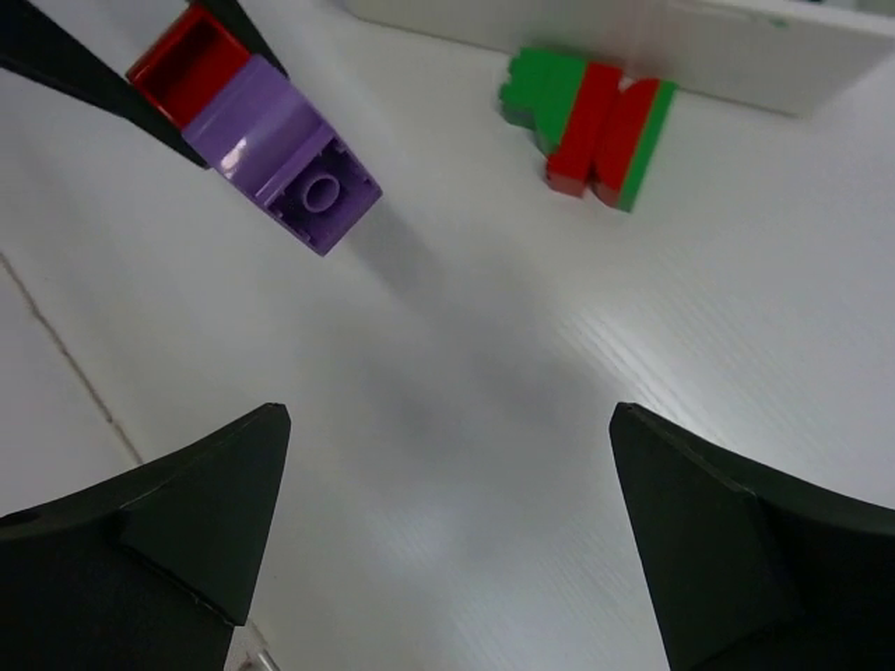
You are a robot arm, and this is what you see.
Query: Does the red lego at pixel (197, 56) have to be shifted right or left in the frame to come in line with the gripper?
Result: right
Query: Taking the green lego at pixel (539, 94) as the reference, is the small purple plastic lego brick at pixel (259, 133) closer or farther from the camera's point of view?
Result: closer
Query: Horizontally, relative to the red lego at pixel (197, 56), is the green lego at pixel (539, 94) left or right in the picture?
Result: right
